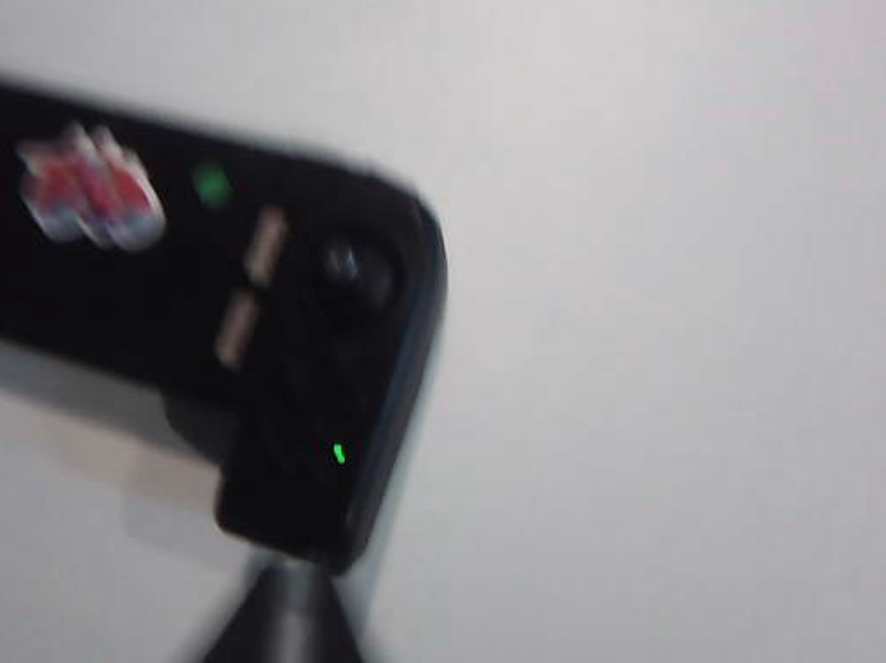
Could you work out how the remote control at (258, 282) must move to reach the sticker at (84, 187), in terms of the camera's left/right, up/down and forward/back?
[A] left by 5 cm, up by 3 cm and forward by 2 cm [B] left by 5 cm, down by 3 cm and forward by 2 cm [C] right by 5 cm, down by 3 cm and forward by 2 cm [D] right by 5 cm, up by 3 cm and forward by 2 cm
A
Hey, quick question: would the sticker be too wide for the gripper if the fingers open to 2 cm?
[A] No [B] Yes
B
